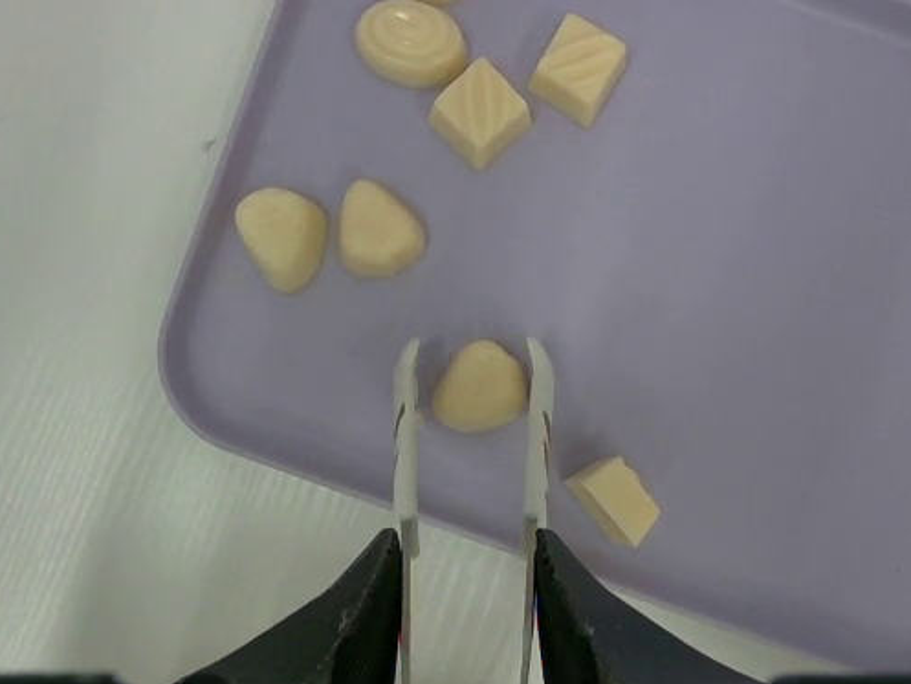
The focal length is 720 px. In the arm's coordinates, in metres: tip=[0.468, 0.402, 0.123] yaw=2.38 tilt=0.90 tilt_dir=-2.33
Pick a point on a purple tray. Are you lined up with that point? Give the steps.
Purple tray: pixel (785, 275)
Spot straight below the gripper: (470, 510)
Offset right in the image ≈ 0.112 m
Offset up in the image ≈ 0.082 m
Image right, in the arm's axes = (cos(yaw), sin(yaw)) = (cos(2.38), sin(2.38)) = (-0.724, 0.690)
Image up, in the arm's axes = (-sin(yaw), cos(yaw)) = (-0.690, -0.724)
Move = offset right * image right + offset up * image up = 0.112 * (-0.724, 0.690) + 0.082 * (-0.690, -0.724) = (-0.138, 0.018) m
Target = tip + move = (0.468, 0.402) + (-0.138, 0.018) = (0.330, 0.420) m
Length of the move = sqrt((-0.138)^2 + 0.018^2) = 0.139 m
Lined up (within 0.02 m)? 0.139 >= 0.02, so no
